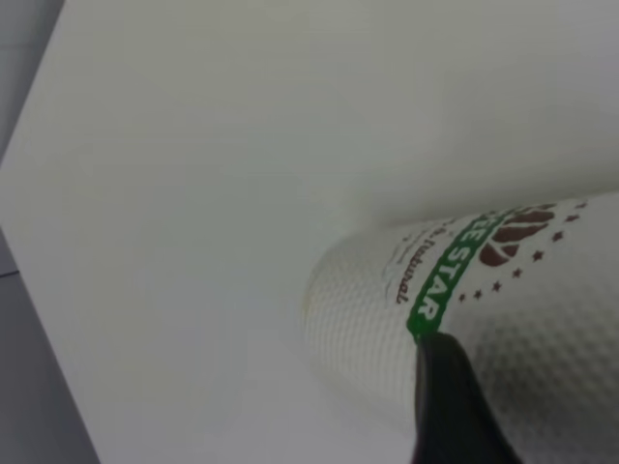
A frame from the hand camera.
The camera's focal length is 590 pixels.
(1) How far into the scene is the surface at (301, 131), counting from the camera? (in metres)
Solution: It's roughly 0.264 metres from the lens.
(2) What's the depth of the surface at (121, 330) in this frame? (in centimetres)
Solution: About 43.5 centimetres from the camera.
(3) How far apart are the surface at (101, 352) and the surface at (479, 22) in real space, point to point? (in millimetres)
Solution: roughly 386 millimetres
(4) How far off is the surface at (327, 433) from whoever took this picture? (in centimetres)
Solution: It's about 30.5 centimetres away.
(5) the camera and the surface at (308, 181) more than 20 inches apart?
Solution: No
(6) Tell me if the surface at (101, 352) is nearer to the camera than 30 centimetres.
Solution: No
